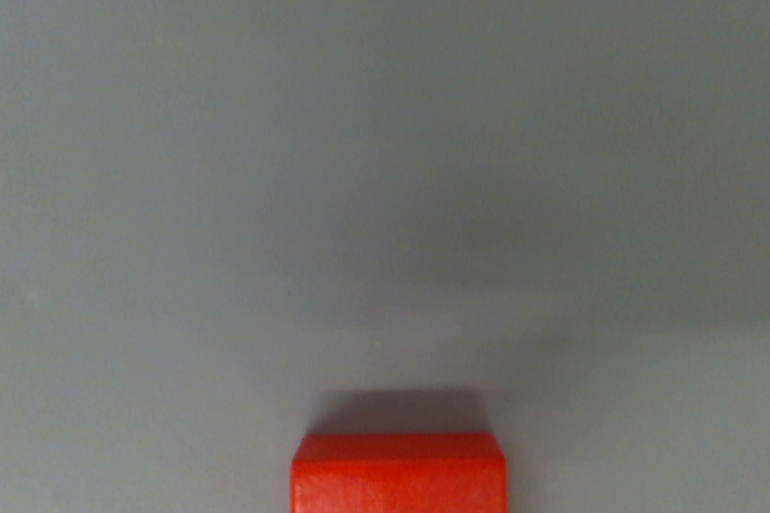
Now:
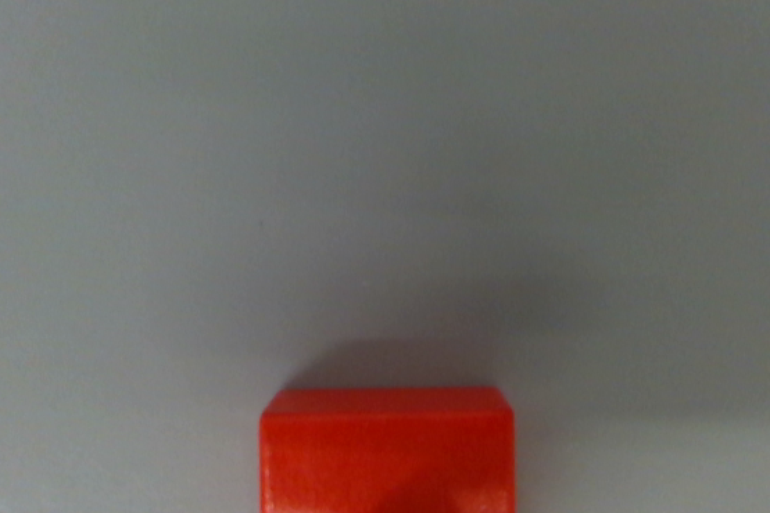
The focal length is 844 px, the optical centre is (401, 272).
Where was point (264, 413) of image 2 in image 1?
[294, 459]
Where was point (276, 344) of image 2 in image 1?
[302, 395]
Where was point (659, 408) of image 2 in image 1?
[633, 450]
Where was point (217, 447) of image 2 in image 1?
[250, 484]
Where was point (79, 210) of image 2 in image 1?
[134, 281]
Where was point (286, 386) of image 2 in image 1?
[310, 431]
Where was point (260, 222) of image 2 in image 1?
[288, 291]
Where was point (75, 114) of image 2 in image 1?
[131, 200]
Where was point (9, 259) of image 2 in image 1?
[73, 324]
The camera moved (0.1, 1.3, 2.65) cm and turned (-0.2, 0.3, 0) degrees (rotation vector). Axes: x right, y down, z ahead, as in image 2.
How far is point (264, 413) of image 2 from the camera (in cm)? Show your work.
Same point in image 1: (294, 459)
Lens distortion: small
Without the rotation = (294, 459) rotated by (0.2, -0.3, 0) degrees = (290, 456)
Disparity in y = 456 - 413 = 43 px
Pixels from centre = 456 - 272 = 184 px
Depth = (focal length × move down - pixels from centre × move ahead) / disparity = (844 × 1.3 - 184 × 2.65) / 43 = (1097.2 - 487.6) / 43 = 609.6 / 43 = 14.2 cm
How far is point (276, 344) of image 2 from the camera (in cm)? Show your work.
Same point in image 1: (302, 395)
Lens distortion: small
Without the rotation = (302, 395) rotated by (0.2, -0.3, 0) degrees = (298, 392)
Disparity in y = 392 - 344 = 48 px
Pixels from centre = 392 - 272 = 120 px
Depth = (focal length × move down - pixels from centre × move ahead) / disparity = (844 × 1.3 - 120 × 2.65) / 48 = (1097.2 - 318) / 48 = 779.2 / 48 = 16.2 cm
